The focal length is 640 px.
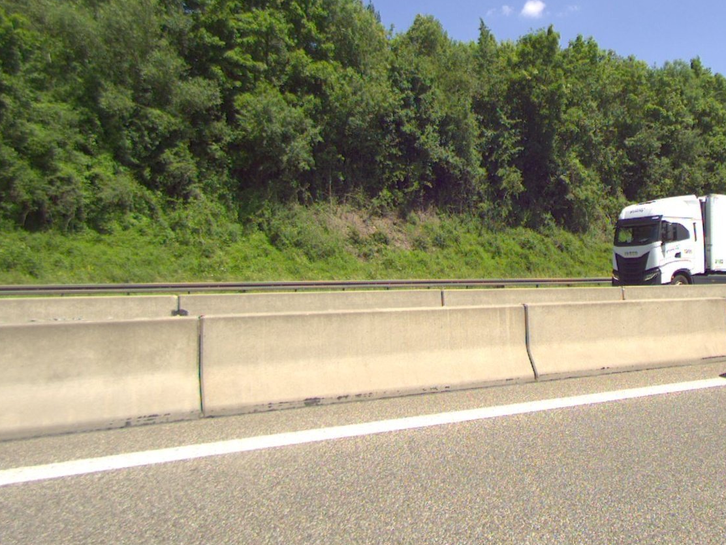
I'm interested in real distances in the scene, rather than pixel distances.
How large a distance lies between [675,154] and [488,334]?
159 ft

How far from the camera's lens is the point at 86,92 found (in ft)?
110

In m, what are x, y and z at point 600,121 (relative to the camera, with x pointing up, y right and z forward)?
(10.61, 17.27, 44.55)

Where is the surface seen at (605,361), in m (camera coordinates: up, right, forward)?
(-1.04, 2.91, 7.44)

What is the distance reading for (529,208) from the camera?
140 ft

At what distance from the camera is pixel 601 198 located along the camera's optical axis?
45950 millimetres

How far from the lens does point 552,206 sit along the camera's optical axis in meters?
44.2

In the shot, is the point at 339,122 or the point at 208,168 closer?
the point at 208,168

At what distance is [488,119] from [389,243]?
13.1m

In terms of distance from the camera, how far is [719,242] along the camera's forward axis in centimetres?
2372

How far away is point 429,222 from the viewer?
126 feet

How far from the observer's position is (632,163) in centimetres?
4865

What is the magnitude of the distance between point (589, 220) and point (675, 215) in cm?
2122

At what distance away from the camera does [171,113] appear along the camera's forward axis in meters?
33.2

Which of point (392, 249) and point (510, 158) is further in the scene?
point (510, 158)

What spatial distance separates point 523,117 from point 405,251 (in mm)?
15119

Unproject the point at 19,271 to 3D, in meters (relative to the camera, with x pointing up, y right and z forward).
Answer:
(0.09, -12.32, 25.81)

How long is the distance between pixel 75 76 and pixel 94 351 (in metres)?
32.1

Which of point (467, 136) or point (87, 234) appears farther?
point (467, 136)

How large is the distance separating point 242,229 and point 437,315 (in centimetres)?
2798

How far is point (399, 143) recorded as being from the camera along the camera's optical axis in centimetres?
3904

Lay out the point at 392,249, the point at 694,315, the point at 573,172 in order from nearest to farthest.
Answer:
the point at 694,315
the point at 392,249
the point at 573,172

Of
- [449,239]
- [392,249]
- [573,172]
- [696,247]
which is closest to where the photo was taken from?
[696,247]
